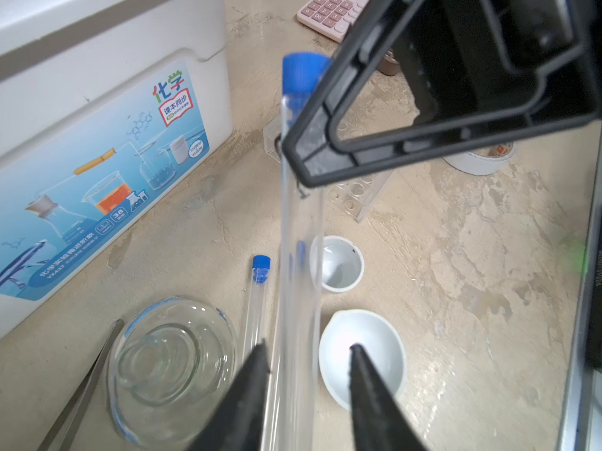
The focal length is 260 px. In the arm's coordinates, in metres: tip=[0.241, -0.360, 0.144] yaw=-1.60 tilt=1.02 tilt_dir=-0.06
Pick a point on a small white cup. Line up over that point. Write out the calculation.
Small white cup: at (357, 326)
Going straight down, the gripper lands at: (305, 361)
Offset right in the picture ≈ 0.048 m
Offset up in the picture ≈ 0.029 m
Picture right, in the arm's axes = (cos(yaw), sin(yaw)) = (cos(-1.60), sin(-1.60)) = (-0.029, -1.000)
Picture up, in the arm's axes = (-sin(yaw), cos(yaw)) = (1.000, -0.029)
Move = offset right * picture right + offset up * picture up = 0.048 * (-0.029, -1.000) + 0.029 * (1.000, -0.029) = (0.028, -0.049) m
Target = tip + move = (0.241, -0.360) + (0.028, -0.049) = (0.269, -0.409) m
Distance to move = sqrt(0.028^2 + (-0.049)^2) = 0.056 m
Already lined up (within 0.02 m)? 0.056 >= 0.02, so no
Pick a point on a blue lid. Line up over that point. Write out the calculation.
Blue lid: at (303, 65)
Going straight down, the gripper lands at: (305, 361)
Offset right in the picture ≈ -0.004 m
Offset up in the picture ≈ 0.067 m
Picture right, in the arm's axes = (cos(yaw), sin(yaw)) = (cos(-1.60), sin(-1.60)) = (-0.029, -1.000)
Picture up, in the arm's axes = (-sin(yaw), cos(yaw)) = (1.000, -0.029)
Move = offset right * picture right + offset up * picture up = -0.004 * (-0.029, -1.000) + 0.067 * (1.000, -0.029) = (0.067, 0.002) m
Target = tip + move = (0.241, -0.360) + (0.067, 0.002) = (0.308, -0.358) m
Distance to move = sqrt(0.067^2 + 0.002^2) = 0.067 m
Already lined up (within 0.02 m)? 0.067 >= 0.02, so no
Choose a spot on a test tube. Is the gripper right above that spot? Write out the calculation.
Test tube: at (262, 261)
Going straight down, the gripper lands at: (305, 361)
Offset right in the picture ≈ -0.031 m
Offset up in the picture ≈ 0.079 m
Picture right, in the arm's axes = (cos(yaw), sin(yaw)) = (cos(-1.60), sin(-1.60)) = (-0.029, -1.000)
Picture up, in the arm's axes = (-sin(yaw), cos(yaw)) = (1.000, -0.029)
Move = offset right * picture right + offset up * picture up = -0.031 * (-0.029, -1.000) + 0.079 * (1.000, -0.029) = (0.080, 0.029) m
Target = tip + move = (0.241, -0.360) + (0.080, 0.029) = (0.321, -0.331) m
Distance to move = sqrt(0.080^2 + 0.029^2) = 0.085 m
Lined up (within 0.02 m)? 0.085 >= 0.02, so no
